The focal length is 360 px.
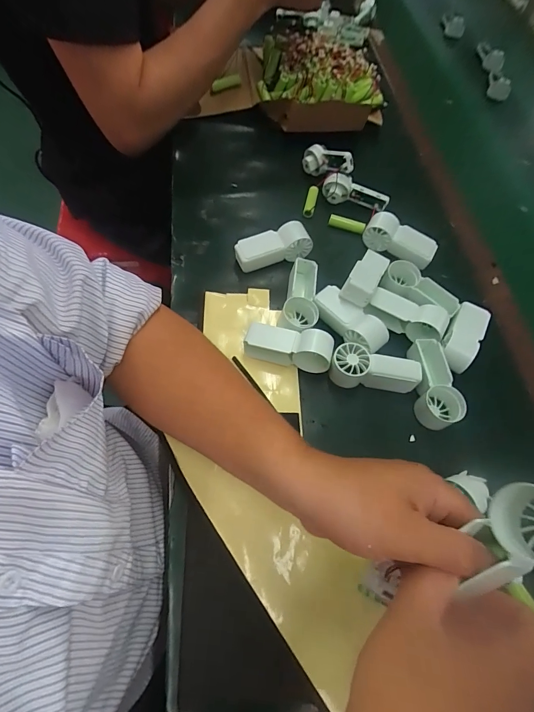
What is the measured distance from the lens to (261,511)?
32.1cm

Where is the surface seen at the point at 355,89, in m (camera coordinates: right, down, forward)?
(0.143, -0.432, 0.588)

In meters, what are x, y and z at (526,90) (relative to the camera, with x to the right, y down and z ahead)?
(0.649, -0.663, 0.907)

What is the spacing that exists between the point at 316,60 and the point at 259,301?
1.507 ft

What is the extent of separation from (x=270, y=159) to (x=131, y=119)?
0.663 ft

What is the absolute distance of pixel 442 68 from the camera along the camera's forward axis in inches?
36.69

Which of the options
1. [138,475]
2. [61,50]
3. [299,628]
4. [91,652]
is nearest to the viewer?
[91,652]

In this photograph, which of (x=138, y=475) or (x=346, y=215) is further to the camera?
(x=346, y=215)

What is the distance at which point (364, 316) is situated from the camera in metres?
0.404

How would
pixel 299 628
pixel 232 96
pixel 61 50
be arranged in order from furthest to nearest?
pixel 232 96, pixel 61 50, pixel 299 628

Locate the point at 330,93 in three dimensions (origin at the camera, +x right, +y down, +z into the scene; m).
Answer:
(0.100, -0.416, 0.575)

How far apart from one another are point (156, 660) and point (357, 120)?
2.464 feet

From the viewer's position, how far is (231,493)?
1.068ft

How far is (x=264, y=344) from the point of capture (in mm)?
376

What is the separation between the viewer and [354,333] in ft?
1.273

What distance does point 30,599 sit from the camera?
0.194 metres

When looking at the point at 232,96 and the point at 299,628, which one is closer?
the point at 299,628

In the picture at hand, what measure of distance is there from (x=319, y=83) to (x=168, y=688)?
74.7 centimetres

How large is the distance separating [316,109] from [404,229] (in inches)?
9.12

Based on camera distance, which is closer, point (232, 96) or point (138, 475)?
point (138, 475)

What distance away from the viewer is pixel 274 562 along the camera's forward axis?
0.309 meters

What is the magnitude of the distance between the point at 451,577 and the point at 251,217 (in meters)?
0.432

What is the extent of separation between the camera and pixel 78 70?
0.415 meters
